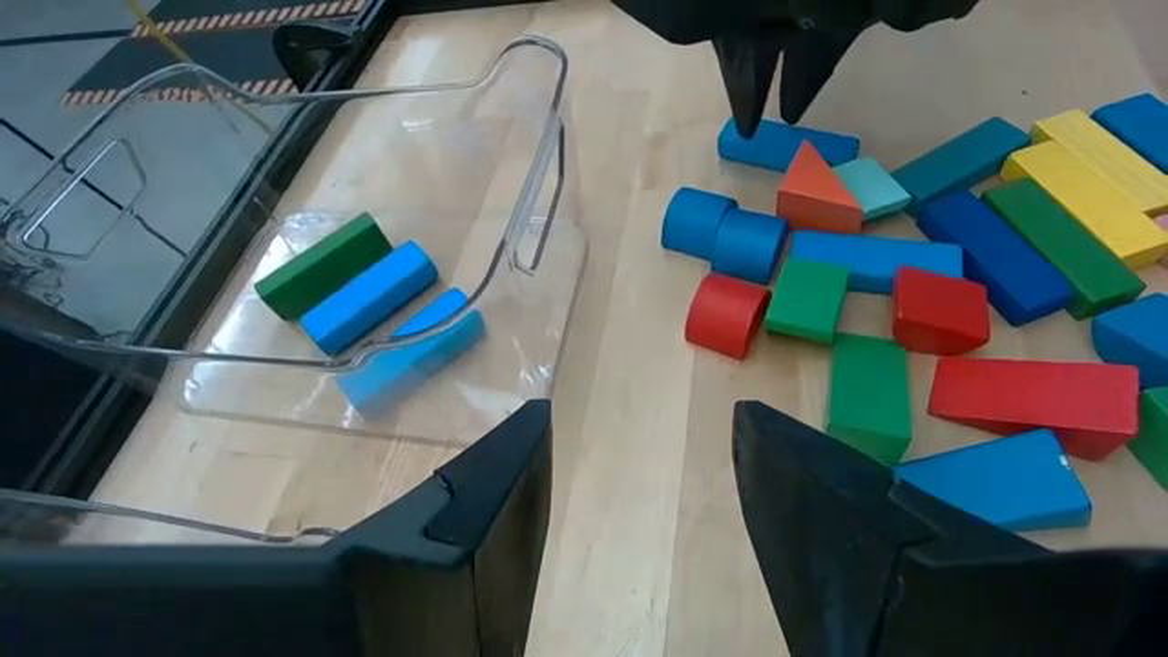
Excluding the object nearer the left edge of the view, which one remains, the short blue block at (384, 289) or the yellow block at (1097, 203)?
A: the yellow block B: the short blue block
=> A
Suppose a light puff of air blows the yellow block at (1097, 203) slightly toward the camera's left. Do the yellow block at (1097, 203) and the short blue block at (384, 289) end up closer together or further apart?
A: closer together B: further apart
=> A
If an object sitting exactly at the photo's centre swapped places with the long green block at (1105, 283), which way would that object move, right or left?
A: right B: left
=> A
